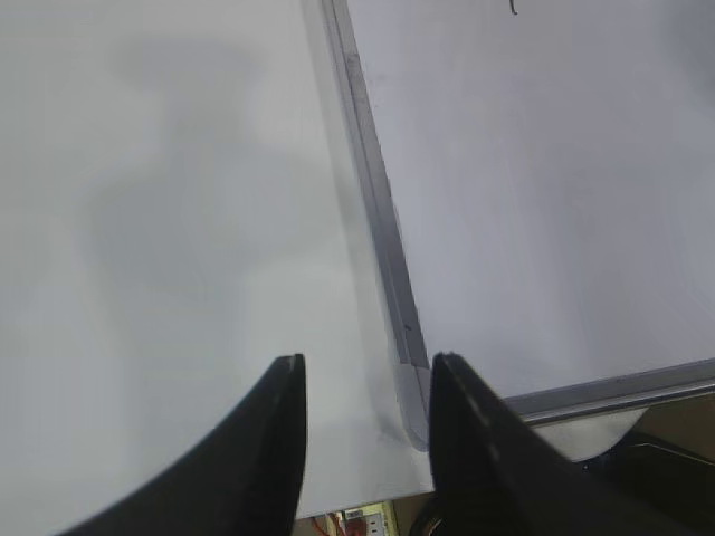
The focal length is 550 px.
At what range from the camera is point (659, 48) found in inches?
15.31

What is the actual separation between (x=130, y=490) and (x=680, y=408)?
1.058 feet

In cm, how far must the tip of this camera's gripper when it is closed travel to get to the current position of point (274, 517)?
3.8

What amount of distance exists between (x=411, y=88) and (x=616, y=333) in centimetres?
20.9

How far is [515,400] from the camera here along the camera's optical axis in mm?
320

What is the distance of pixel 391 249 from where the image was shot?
1.162 feet

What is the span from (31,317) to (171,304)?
0.091 metres

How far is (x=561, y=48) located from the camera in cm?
39.3

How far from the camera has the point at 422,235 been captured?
1.164 feet

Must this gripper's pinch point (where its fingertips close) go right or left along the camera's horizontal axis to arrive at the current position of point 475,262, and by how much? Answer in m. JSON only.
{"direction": "right", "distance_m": 0.072}

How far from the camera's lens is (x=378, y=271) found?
35.5cm

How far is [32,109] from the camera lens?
41.0 cm

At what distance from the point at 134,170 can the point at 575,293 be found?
30.7 centimetres

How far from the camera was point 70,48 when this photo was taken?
426 millimetres

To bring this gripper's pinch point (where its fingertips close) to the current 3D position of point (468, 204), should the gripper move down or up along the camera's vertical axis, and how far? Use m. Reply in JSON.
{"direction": "up", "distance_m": 0.065}

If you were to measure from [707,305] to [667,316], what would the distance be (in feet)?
0.083

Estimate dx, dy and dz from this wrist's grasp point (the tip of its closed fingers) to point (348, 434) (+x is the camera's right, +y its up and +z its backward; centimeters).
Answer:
(-0.8, -7.4, -20.6)

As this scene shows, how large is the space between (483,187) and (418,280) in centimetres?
7.8

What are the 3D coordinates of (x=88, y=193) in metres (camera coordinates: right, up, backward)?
(-0.187, 0.039, -0.386)

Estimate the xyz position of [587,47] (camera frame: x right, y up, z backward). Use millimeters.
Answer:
(162, 143, -392)

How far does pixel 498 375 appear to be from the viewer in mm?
325

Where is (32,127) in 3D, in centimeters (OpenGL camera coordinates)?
(-23.7, 8.9, -40.5)
